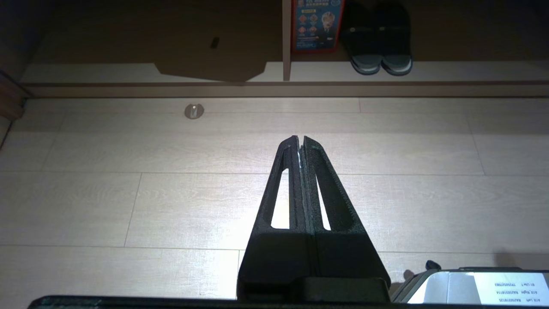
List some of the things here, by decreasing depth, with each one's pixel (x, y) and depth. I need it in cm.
1. black slipper: [391, 20], 81.6 cm
2. black slipper: [357, 35], 79.5 cm
3. blue and red box: [316, 24], 73.2 cm

